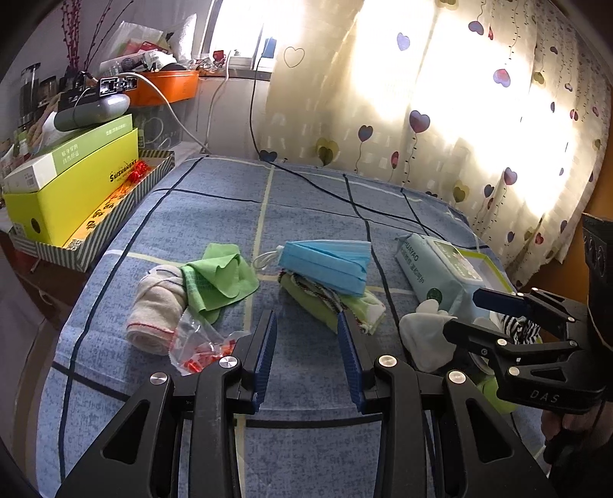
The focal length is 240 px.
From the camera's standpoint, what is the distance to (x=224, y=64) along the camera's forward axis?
17.29 inches

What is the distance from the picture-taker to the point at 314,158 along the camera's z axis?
22.06 inches

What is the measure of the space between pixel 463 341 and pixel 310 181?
0.423 metres

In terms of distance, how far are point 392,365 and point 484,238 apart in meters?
0.990

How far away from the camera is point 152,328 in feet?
0.466

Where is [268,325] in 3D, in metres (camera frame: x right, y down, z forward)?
(-0.017, 0.032, 0.105)

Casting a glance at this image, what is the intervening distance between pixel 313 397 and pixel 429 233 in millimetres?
422

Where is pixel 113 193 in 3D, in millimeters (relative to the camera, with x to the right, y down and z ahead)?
(-346, -115, 311)

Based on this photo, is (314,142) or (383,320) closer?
(383,320)

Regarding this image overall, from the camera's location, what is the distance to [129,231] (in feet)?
0.810

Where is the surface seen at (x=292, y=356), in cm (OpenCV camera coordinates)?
(-1.1, 9.0, 20.0)

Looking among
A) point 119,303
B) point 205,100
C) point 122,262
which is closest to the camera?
point 119,303

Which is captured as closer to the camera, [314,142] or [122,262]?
[122,262]

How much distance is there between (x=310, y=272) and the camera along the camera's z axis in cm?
21.3

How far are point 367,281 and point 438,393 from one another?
0.775 feet

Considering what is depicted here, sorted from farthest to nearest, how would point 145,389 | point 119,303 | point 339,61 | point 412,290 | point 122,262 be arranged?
point 339,61 → point 412,290 → point 122,262 → point 119,303 → point 145,389

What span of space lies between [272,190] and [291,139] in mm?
188

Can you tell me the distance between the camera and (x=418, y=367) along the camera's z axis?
0.653 ft

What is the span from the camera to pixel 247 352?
8.5cm

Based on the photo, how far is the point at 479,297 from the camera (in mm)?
175

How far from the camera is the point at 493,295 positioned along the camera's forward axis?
16.1cm

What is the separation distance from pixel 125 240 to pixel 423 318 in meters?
0.358
